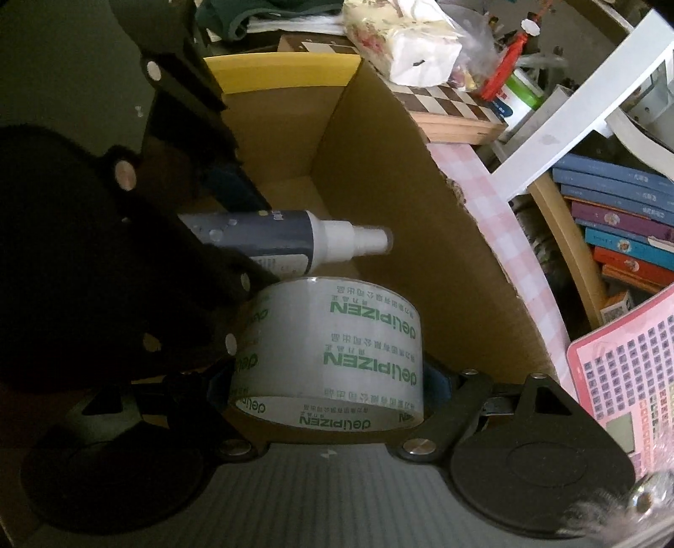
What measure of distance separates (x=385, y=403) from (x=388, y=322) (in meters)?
0.026

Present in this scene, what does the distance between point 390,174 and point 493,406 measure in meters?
0.131

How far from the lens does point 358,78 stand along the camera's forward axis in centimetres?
15.8

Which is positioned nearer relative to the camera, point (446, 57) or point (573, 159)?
point (446, 57)

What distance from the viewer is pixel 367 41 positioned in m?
0.252

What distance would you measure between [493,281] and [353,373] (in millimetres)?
83

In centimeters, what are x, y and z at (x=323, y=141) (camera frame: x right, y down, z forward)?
(-0.1, -9.9, 21.0)

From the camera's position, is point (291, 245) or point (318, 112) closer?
point (291, 245)

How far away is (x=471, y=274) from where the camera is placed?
0.137 meters

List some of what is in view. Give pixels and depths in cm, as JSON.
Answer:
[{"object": "box", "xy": [421, 218], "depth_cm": 15.5}, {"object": "bottle", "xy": [295, 245], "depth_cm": 14.0}]

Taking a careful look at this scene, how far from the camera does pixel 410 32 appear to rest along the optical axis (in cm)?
22.3

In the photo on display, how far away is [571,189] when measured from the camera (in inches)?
12.62

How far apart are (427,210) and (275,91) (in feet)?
0.343

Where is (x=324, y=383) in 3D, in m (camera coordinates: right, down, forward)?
(0.000, 0.029, 0.085)

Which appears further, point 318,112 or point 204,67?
point 318,112

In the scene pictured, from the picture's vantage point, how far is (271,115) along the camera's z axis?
16.6 cm

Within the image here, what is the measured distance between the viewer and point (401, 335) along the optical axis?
0.330ft

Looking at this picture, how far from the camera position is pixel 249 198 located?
138 millimetres
